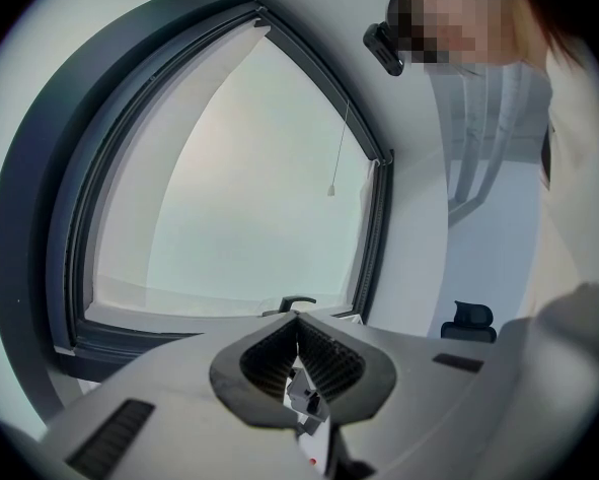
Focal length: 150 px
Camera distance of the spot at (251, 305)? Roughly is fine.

33 cm

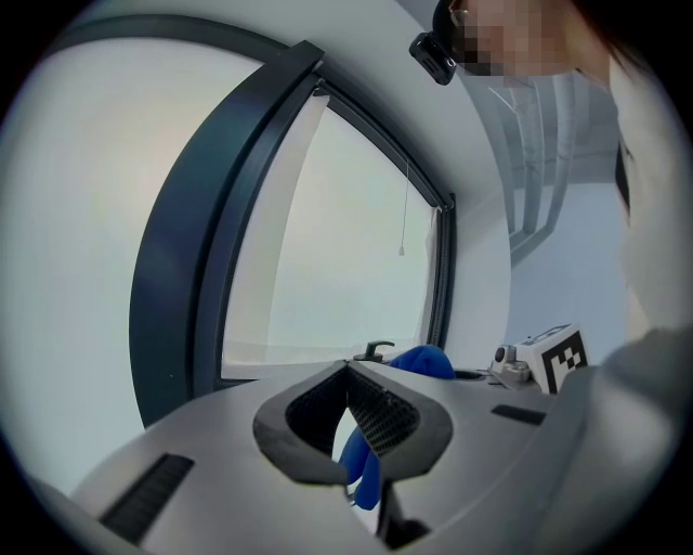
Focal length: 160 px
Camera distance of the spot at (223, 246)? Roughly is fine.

19 cm

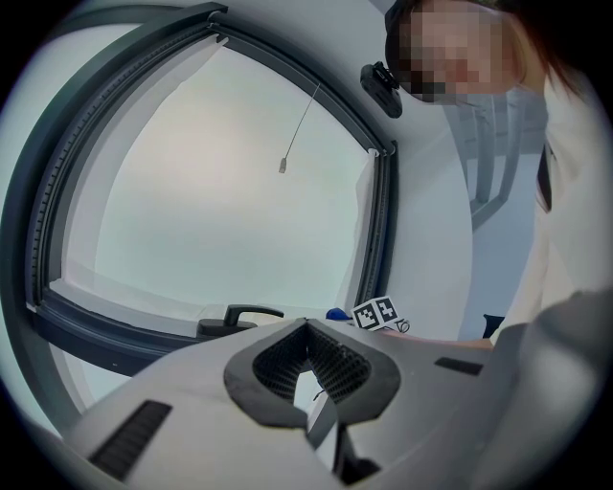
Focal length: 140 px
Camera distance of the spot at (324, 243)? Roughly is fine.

41 cm

